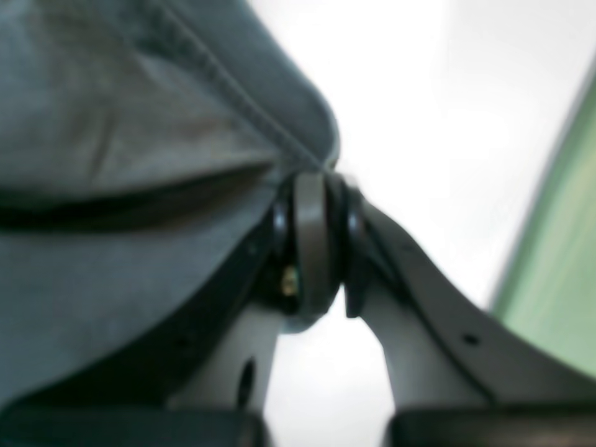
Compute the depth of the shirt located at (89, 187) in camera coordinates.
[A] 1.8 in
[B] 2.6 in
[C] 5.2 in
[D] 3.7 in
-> [C] 5.2 in
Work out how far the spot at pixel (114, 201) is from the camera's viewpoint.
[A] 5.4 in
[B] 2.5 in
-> [A] 5.4 in
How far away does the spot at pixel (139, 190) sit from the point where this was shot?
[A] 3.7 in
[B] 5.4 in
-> [B] 5.4 in
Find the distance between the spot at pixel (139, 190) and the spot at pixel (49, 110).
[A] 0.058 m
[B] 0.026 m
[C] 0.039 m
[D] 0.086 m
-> [C] 0.039 m
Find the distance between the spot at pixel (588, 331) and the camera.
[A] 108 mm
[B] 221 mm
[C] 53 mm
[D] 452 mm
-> [B] 221 mm
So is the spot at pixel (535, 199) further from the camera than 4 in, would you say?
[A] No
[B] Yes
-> [B] Yes
